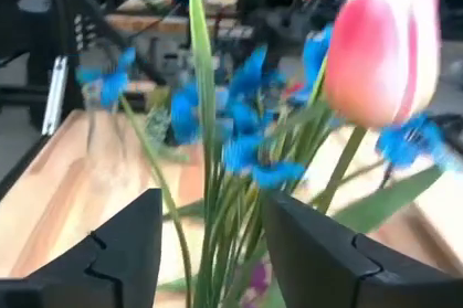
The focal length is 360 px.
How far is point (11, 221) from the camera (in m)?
0.438
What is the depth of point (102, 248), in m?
0.068
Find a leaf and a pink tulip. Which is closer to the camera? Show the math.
Leaf: pixel (364, 215), depth ~ 14.6 cm
Pink tulip: pixel (383, 48), depth ~ 10.1 cm
Depths: 10.1 < 14.6
Answer: pink tulip
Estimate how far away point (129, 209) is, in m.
0.090
